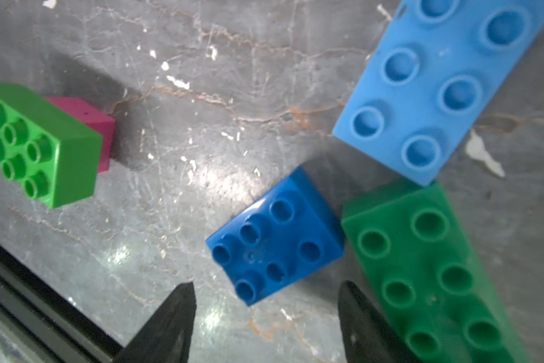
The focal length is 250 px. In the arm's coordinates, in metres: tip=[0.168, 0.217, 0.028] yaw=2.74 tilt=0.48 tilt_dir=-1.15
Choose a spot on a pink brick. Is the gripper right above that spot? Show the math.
Pink brick: pixel (93, 122)
Going straight down, the gripper lands at: (269, 291)
Offset right in the picture ≈ -0.098 m
Offset up in the picture ≈ 0.060 m
Picture right, in the arm's axes = (cos(yaw), sin(yaw)) = (cos(2.74), sin(2.74)) = (-0.920, 0.391)
Picture up, in the arm's axes = (-sin(yaw), cos(yaw)) = (-0.391, -0.920)
Move = offset right · picture right + offset up · picture up = -0.098 · (-0.920, 0.391) + 0.060 · (-0.391, -0.920) = (0.067, -0.094) m
Target = tip + move = (0.168, 0.217) + (0.067, -0.094) = (0.235, 0.123) m
Distance to move = √(0.067² + (-0.094)²) = 0.115 m
Lined up (within 0.02 m)? 0.115 ≥ 0.02, so no
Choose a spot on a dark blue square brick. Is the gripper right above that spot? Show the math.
Dark blue square brick: pixel (276, 236)
Going straight down, the gripper lands at: (269, 291)
Offset right in the picture ≈ 0.003 m
Offset up in the picture ≈ 0.022 m
Picture right, in the arm's axes = (cos(yaw), sin(yaw)) = (cos(2.74), sin(2.74)) = (-0.920, 0.391)
Picture up, in the arm's axes = (-sin(yaw), cos(yaw)) = (-0.391, -0.920)
Move = offset right · picture right + offset up · picture up = 0.003 · (-0.920, 0.391) + 0.022 · (-0.391, -0.920) = (-0.011, -0.019) m
Target = tip + move = (0.168, 0.217) + (-0.011, -0.019) = (0.157, 0.198) m
Distance to move = √((-0.011)² + (-0.019)²) = 0.022 m
Lined up (within 0.02 m)? 0.022 ≥ 0.02, so no
